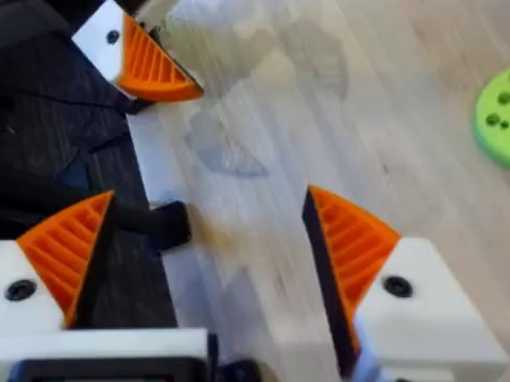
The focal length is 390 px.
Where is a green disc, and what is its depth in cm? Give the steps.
Location: (507, 139)
Endpoints: (506, 70), (506, 166)
Span in pixels = 166 - 70 = 96 px
Actual span ≈ 7.7 cm
Distance from the camera = focal length * actual span / span in pixels = 390 * 7.7 / 96 = 31.3 cm
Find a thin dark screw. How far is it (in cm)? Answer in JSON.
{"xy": [20, 291], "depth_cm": 11.8}
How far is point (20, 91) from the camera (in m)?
1.854
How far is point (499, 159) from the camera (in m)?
0.312
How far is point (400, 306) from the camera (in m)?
0.109
